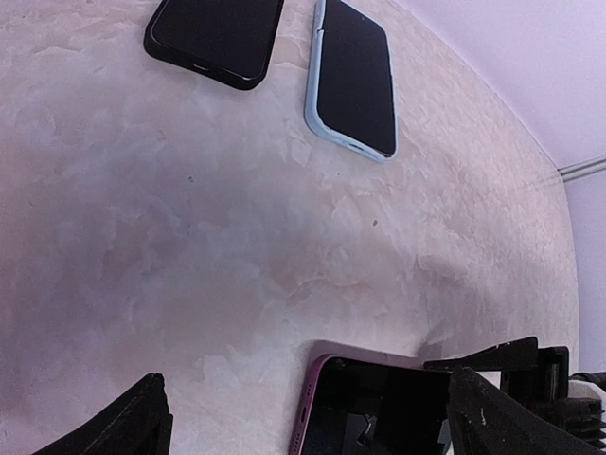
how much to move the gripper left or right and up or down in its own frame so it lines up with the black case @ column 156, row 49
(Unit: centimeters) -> 8.0 cm to the left / 10.7 cm up
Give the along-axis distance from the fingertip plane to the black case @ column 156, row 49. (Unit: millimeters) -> 115 mm
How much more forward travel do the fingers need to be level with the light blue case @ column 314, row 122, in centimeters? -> 14.6 cm
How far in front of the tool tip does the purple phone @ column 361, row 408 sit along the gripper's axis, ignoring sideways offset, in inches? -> 2.0 in
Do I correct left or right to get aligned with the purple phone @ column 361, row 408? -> Right
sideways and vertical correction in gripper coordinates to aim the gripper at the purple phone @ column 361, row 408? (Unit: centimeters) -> 3.3 cm to the right / 8.7 cm down
